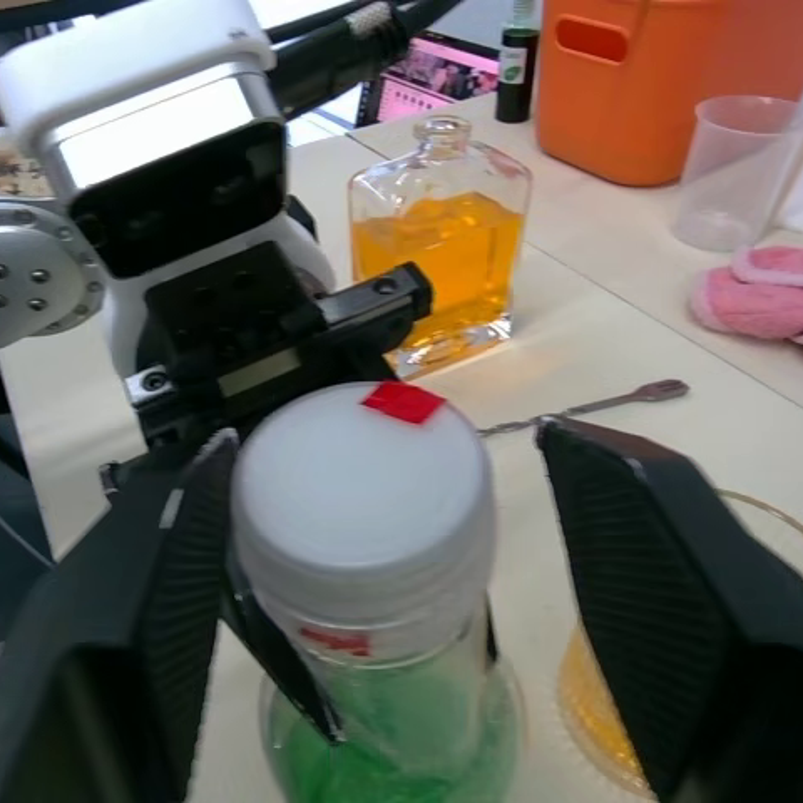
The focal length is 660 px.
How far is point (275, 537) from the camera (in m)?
0.088
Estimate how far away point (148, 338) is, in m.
0.154
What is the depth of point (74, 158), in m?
0.100
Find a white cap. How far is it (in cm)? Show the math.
Pixel: (365, 527)
Opposite edges: (235, 520), (494, 520)
Apparent span = 494 − 235 = 259 px
Real span ≈ 3.6 cm
Depth = focal length × real span / apparent span = 660 × 3.6 / 259 = 9.2 cm
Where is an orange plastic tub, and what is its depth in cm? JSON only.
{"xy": [629, 66], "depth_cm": 50.0}
